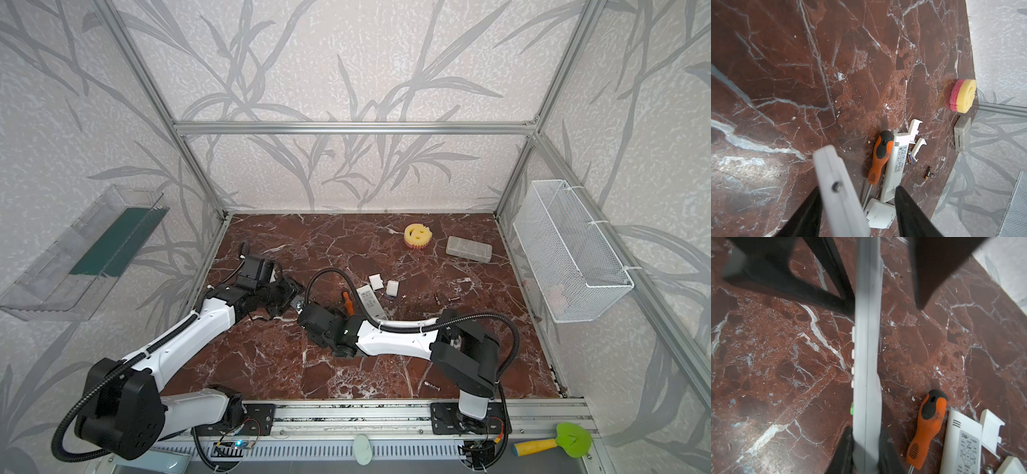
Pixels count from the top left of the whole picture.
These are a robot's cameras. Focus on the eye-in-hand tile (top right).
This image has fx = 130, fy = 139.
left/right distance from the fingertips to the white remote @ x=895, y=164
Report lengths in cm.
8.3 cm right or so.
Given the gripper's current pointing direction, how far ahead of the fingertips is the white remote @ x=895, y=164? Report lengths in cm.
I'd say 15.6 cm.
